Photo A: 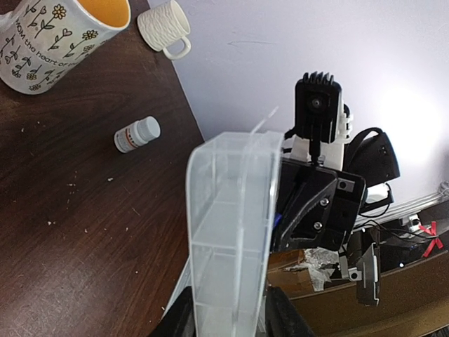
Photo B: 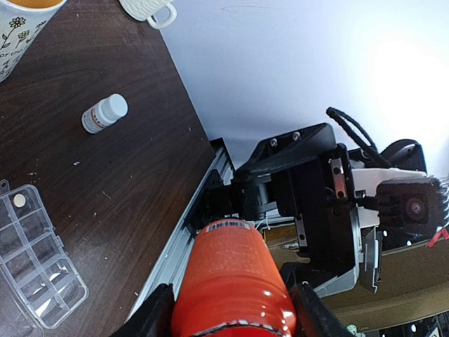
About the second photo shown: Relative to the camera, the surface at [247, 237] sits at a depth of 12 centimeters.
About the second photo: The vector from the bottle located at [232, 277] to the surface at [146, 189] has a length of 30 centimeters.
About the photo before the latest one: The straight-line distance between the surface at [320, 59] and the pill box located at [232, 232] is 62 centimeters.
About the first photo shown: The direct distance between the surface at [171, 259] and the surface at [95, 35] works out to 30 centimeters.
